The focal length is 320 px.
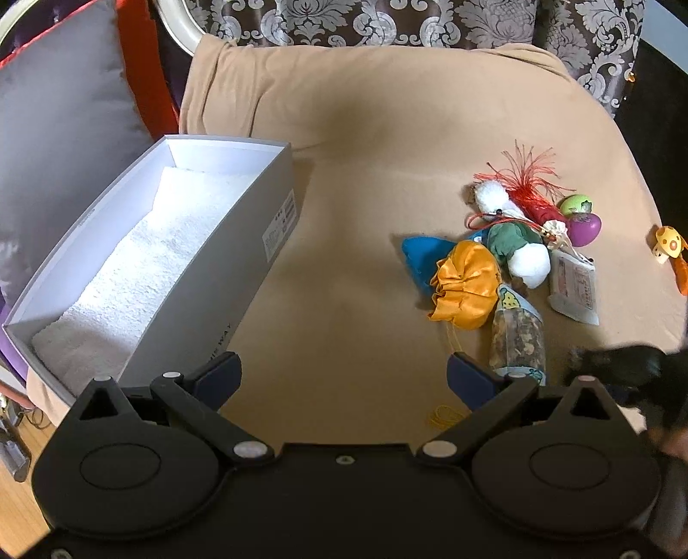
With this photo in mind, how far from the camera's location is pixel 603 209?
431mm

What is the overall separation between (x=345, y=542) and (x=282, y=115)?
0.520m

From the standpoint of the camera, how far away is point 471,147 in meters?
0.428

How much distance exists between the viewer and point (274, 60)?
0.407 meters

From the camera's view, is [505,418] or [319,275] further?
[319,275]

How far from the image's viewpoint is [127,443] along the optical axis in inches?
2.05

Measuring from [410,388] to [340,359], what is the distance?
0.231 feet

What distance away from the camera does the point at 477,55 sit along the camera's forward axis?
345mm

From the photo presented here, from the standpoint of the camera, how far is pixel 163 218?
0.357 m

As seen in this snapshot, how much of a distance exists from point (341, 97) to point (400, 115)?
0.091 metres

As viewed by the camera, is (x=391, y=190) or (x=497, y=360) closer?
(x=497, y=360)

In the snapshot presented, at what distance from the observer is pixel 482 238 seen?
0.364 metres

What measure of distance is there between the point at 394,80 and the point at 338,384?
0.409m

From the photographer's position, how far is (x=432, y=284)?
0.305m

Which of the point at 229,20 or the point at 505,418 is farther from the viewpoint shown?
the point at 229,20

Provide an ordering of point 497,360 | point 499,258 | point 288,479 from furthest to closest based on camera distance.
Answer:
point 499,258, point 497,360, point 288,479

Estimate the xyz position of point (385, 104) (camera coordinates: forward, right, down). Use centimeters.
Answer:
(41.4, 5.8, -26.2)

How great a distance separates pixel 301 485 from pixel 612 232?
0.623m

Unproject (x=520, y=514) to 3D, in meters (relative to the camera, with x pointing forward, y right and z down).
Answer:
(0.037, 0.030, 0.039)

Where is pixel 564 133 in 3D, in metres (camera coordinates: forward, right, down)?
(0.405, 0.373, -0.255)

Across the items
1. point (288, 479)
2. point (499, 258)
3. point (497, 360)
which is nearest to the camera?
point (288, 479)

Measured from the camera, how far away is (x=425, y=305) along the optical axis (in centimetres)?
32.9

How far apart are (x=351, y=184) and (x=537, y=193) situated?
295 millimetres
